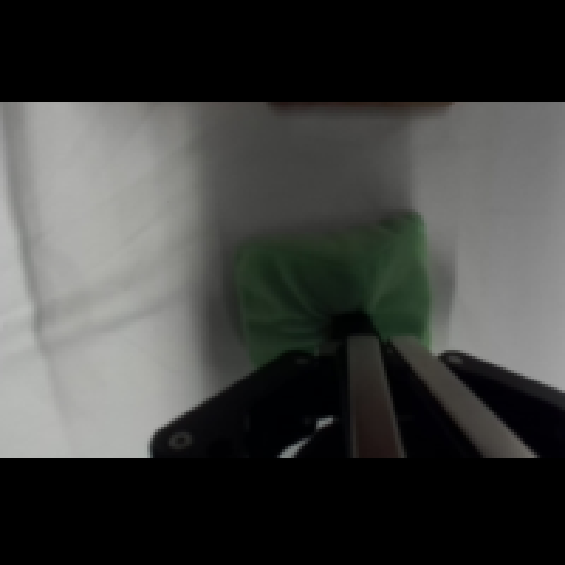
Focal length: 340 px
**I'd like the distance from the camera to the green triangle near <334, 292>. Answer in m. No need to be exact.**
0.16 metres.

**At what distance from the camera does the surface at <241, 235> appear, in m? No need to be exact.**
0.17 metres.

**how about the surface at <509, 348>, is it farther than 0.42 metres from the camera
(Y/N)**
N.

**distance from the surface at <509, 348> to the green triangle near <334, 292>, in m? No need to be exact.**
0.12 metres.

